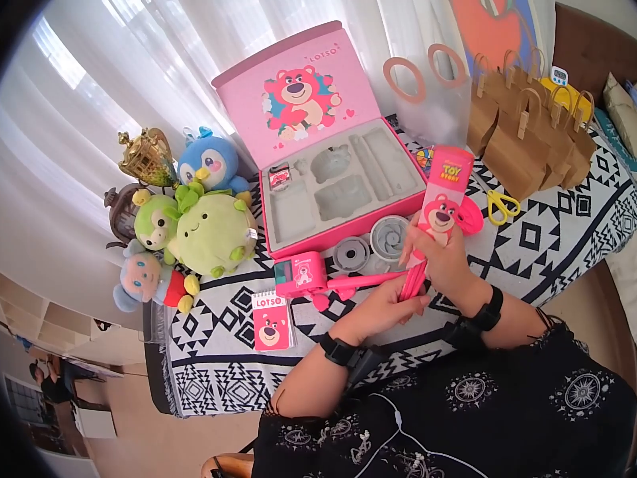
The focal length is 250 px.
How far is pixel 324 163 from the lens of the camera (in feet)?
1.803

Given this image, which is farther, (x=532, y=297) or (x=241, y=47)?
(x=241, y=47)

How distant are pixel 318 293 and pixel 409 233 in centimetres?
23.2

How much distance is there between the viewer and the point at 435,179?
0.239m

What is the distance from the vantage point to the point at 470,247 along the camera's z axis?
38.0 centimetres

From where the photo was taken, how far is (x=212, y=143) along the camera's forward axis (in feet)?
1.619

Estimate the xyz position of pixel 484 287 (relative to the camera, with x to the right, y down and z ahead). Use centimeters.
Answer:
(22.1, 6.7, 26.9)

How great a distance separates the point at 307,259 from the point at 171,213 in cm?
33.6

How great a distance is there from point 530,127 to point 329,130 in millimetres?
425

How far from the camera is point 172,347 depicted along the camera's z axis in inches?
21.39

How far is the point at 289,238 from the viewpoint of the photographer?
1.533 feet

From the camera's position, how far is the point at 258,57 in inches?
16.11

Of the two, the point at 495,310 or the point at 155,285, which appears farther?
the point at 155,285

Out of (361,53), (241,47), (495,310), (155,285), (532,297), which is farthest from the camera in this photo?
(155,285)

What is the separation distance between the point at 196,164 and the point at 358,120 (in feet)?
1.260

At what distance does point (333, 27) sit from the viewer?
1.219 feet

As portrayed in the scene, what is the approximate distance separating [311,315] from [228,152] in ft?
1.327

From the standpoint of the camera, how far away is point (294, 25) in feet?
1.163

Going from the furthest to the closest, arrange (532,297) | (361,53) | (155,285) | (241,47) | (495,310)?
1. (155,285)
2. (361,53)
3. (241,47)
4. (532,297)
5. (495,310)

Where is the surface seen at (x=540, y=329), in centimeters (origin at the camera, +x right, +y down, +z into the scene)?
(31.9, 13.7, 22.7)

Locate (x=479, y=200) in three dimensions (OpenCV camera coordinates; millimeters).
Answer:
(315, -76, 400)

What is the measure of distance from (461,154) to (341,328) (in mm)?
286
